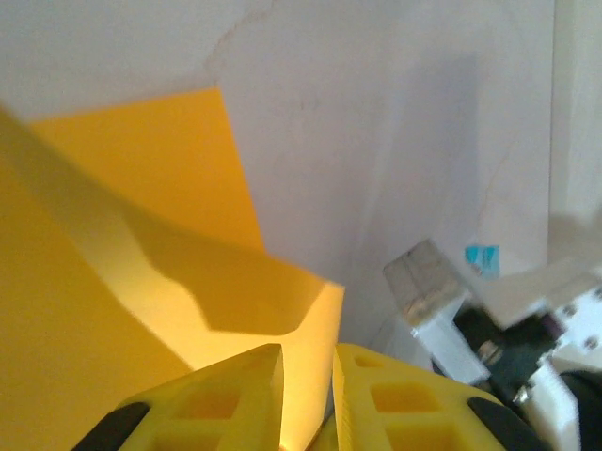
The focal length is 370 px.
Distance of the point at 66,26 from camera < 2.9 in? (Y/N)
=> N.
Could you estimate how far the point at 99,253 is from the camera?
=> About 10.2 cm.
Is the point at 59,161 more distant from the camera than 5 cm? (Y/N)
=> Y.
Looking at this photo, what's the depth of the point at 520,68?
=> About 38.9 cm.
